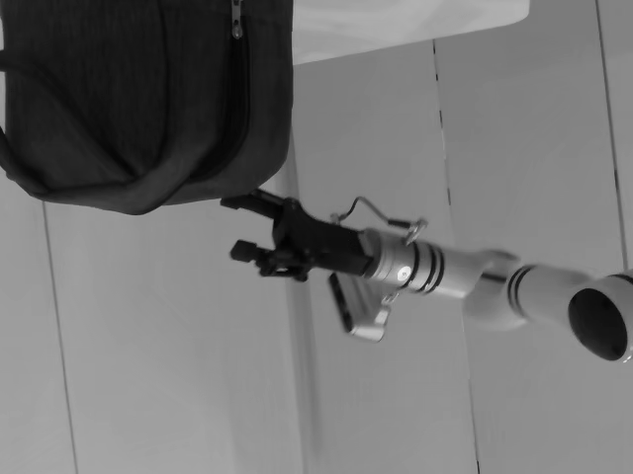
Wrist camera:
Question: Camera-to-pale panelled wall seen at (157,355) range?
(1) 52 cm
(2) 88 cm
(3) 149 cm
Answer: 2

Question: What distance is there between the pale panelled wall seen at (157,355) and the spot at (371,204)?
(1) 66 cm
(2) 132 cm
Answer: 1

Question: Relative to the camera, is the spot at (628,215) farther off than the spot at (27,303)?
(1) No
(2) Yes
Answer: 2

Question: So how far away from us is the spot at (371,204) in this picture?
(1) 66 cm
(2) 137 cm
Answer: 2

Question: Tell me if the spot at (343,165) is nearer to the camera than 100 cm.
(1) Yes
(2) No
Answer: 2

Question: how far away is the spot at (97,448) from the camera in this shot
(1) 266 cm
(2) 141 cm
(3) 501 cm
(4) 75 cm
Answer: 4

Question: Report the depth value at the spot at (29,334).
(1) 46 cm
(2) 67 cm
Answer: 2

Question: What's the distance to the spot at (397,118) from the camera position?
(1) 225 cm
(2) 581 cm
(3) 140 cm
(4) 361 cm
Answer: 3

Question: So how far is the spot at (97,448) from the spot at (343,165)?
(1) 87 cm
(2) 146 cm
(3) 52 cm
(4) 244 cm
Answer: 1

